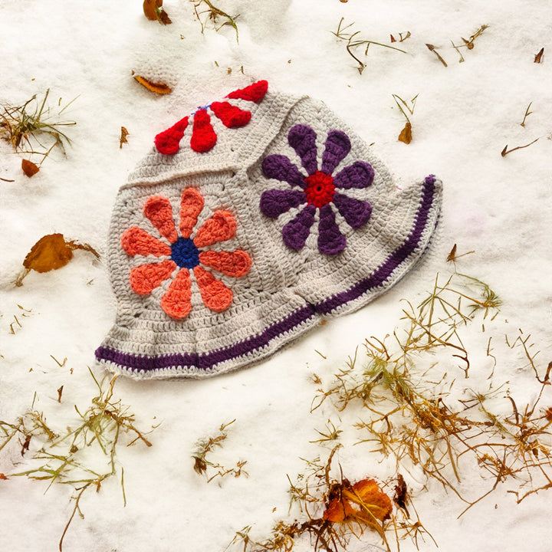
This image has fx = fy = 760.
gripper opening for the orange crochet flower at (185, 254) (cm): 11
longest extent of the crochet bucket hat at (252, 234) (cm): 33
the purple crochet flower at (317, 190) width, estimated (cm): 11
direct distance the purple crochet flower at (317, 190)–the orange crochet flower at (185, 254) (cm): 13
